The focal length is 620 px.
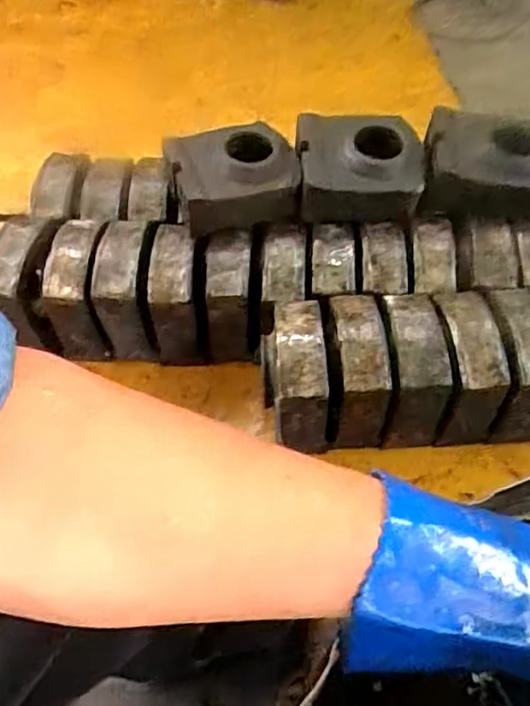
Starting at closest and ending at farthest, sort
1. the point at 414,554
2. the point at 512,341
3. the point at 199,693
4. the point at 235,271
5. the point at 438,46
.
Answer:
the point at 414,554, the point at 199,693, the point at 512,341, the point at 235,271, the point at 438,46

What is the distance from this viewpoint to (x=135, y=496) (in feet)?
0.737

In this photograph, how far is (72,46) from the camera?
1624 mm

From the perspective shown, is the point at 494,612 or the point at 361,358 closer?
the point at 494,612

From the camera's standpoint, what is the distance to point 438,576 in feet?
0.874

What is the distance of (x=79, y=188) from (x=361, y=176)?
43.4 centimetres

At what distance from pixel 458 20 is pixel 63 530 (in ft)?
5.936

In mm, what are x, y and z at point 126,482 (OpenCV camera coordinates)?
(-49, 46, 224)

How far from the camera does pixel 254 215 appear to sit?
93.4 cm

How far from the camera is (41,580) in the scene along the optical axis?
0.222 m

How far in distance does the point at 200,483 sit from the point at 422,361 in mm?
598

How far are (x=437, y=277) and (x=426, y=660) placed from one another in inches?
26.69

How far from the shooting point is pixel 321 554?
0.251 m

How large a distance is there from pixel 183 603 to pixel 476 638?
0.421ft

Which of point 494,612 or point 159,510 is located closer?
point 159,510

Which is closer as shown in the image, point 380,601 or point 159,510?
point 159,510

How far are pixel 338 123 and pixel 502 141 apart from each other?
0.247 metres

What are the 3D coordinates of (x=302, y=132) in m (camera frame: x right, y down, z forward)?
(0.058, -0.344, 0.970)

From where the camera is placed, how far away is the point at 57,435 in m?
0.221

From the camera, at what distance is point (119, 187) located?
3.362 feet

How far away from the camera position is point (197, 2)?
161.7 cm

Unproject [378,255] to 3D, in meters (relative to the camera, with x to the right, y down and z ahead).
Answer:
(0.167, -0.143, 0.916)

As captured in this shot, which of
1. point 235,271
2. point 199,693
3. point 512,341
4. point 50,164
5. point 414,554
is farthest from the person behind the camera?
point 50,164
